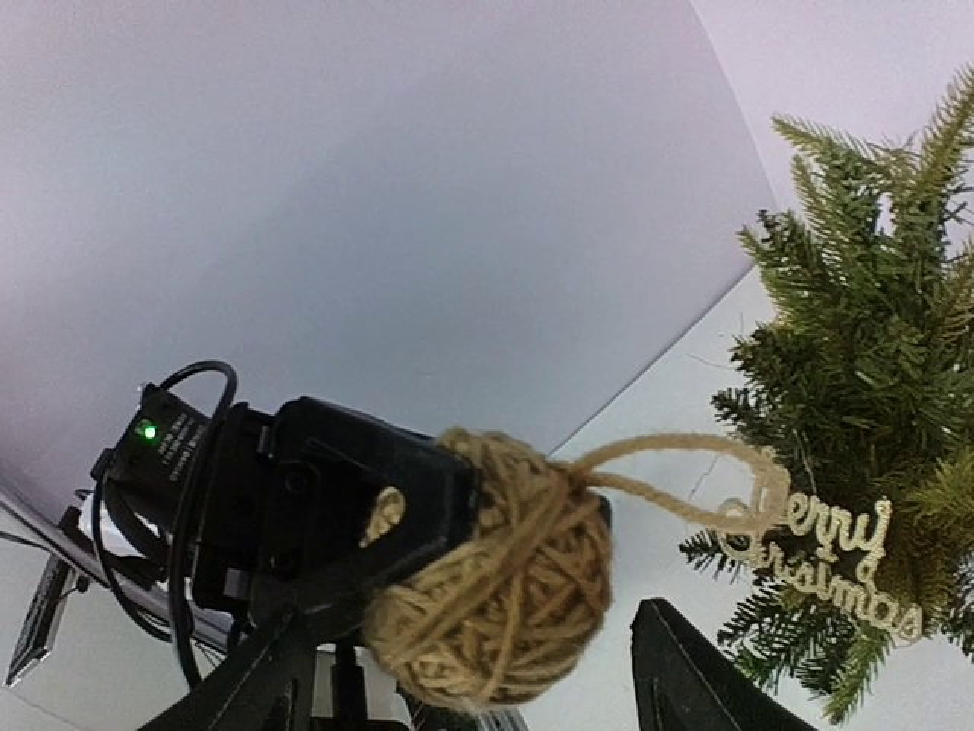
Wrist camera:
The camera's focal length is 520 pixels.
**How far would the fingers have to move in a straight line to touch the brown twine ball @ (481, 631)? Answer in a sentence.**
The brown twine ball @ (481, 631) is located 0.020 m from the end effector's fingertips.

